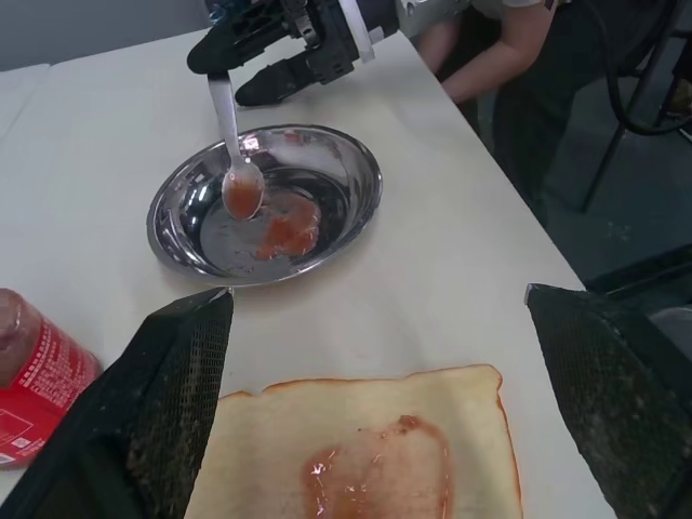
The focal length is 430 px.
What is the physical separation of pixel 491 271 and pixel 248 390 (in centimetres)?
13.2

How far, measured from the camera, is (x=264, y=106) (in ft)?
1.151

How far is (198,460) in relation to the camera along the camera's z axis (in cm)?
7.5

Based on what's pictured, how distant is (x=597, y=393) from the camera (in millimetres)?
74

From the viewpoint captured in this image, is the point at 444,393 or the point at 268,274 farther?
the point at 268,274

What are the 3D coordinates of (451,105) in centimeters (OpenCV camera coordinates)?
(7.8, -11.7, 31.7)

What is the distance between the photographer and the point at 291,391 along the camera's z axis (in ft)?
0.589

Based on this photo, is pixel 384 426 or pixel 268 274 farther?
pixel 268 274

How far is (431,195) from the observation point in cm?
26.0

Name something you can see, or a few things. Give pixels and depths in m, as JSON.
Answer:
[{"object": "spoon", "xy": [233, 151], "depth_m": 0.272}]

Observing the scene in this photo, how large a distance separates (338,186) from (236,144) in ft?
0.236

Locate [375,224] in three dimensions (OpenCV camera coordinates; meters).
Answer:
(0.017, -0.022, 0.251)

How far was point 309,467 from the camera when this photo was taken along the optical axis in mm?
159

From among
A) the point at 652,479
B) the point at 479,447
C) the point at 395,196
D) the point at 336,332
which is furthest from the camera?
the point at 395,196

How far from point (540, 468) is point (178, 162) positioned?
29.8 cm

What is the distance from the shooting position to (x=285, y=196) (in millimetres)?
274

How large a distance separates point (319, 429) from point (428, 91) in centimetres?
27.0

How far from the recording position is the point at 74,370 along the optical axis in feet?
0.593
